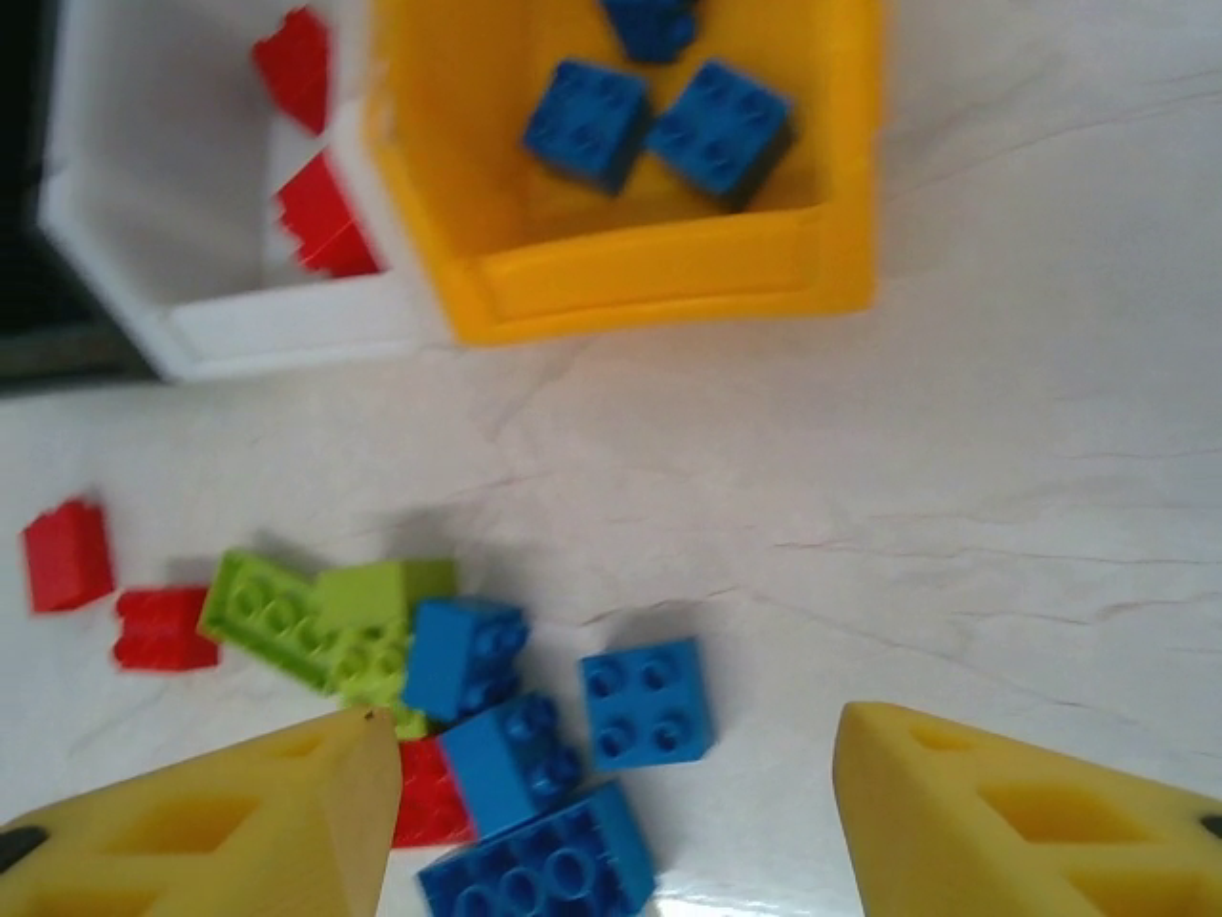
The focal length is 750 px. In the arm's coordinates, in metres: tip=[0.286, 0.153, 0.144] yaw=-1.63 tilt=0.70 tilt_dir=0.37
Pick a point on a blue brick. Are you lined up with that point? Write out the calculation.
Blue brick: at (646, 705)
Spot straight below the gripper: (767, 654)
Error right in the image: about -0.030 m
Error up in the image: about -0.013 m
Image right, in the arm's axes = (cos(yaw), sin(yaw)) = (cos(-1.63), sin(-1.63)) = (-0.059, -0.998)
Image up, in the arm's axes = (-sin(yaw), cos(yaw)) = (0.998, -0.059)
Move = error right * image right + error up * image up = -0.030 * (-0.059, -0.998) + (-0.013) * (0.998, -0.059) = (-0.011, 0.031) m
Target = tip + move = (0.286, 0.153) + (-0.011, 0.031) = (0.275, 0.184) m
Length of the move = sqrt((-0.011)^2 + 0.031^2) = 0.033 m
Lined up (within 0.02 m)? 0.033 >= 0.02, so no
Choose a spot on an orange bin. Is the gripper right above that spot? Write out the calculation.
Orange bin: at (531, 256)
Spot straight below the gripper: (767, 654)
Error right in the image: about -0.050 m
Error up in the image: about 0.108 m
Image right, in the arm's axes = (cos(yaw), sin(yaw)) = (cos(-1.63), sin(-1.63)) = (-0.059, -0.998)
Image up, in the arm's axes = (-sin(yaw), cos(yaw)) = (0.998, -0.059)
Move = error right * image right + error up * image up = -0.050 * (-0.059, -0.998) + 0.108 * (0.998, -0.059) = (0.111, 0.044) m
Target = tip + move = (0.286, 0.153) + (0.111, 0.044) = (0.397, 0.197) m
Length of the move = sqrt(0.111^2 + 0.044^2) = 0.119 m
Lined up (within 0.02 m)? 0.119 >= 0.02, so no
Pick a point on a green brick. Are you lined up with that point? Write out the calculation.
Green brick: at (375, 593)
Spot straight below the gripper: (767, 654)
Error right in the image: about -0.112 m
Error up in the image: about 0.018 m
Image right, in the arm's axes = (cos(yaw), sin(yaw)) = (cos(-1.63), sin(-1.63)) = (-0.059, -0.998)
Image up, in the arm's axes = (-sin(yaw), cos(yaw)) = (0.998, -0.059)
Move = error right * image right + error up * image up = -0.112 * (-0.059, -0.998) + 0.018 * (0.998, -0.059) = (0.025, 0.111) m
Target = tip + move = (0.286, 0.153) + (0.025, 0.111) = (0.311, 0.264) m
Length of the move = sqrt(0.025^2 + 0.111^2) = 0.114 m
Lined up (within 0.02 m)? 0.114 >= 0.02, so no
